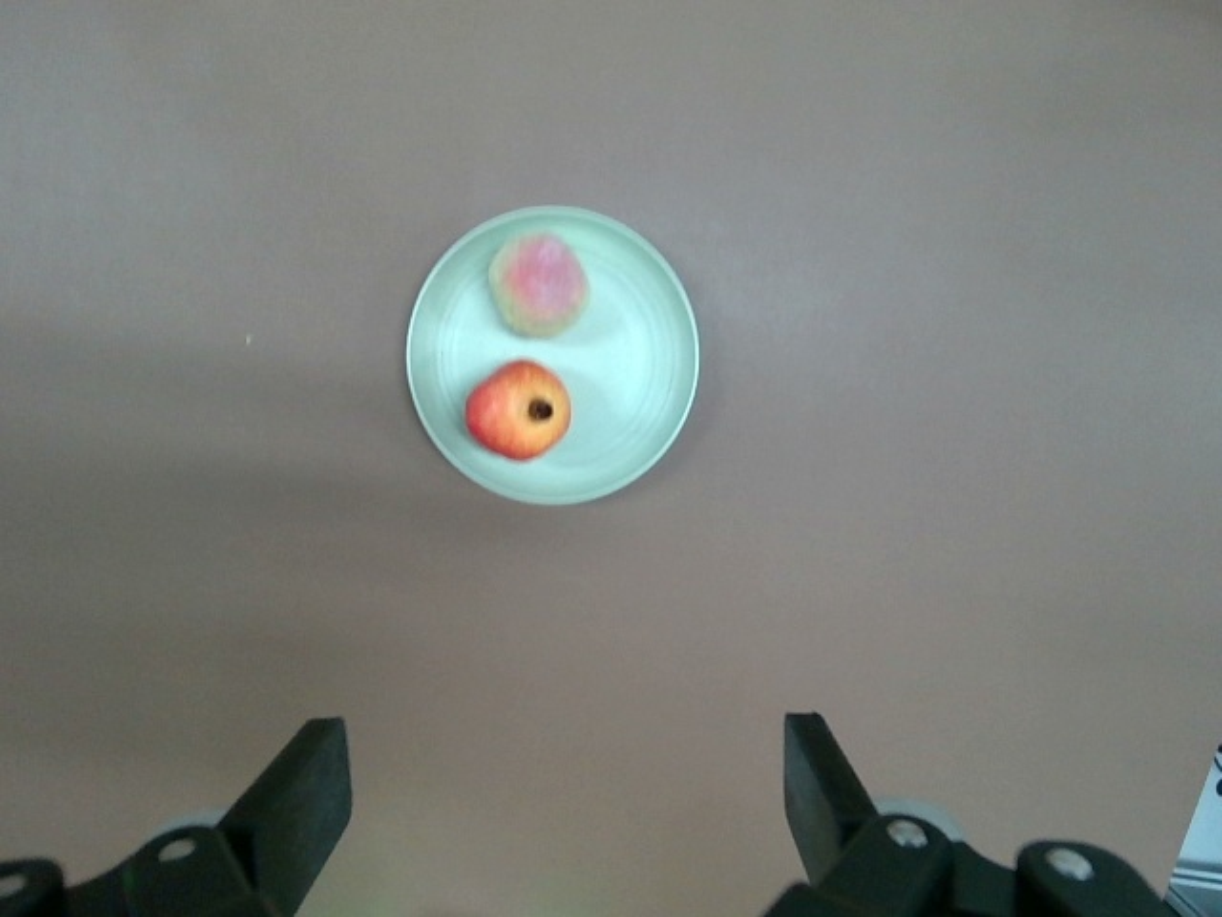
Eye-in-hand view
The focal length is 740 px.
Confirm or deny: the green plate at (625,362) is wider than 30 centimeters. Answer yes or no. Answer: No.
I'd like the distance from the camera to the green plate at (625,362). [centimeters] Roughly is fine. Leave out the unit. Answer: 59
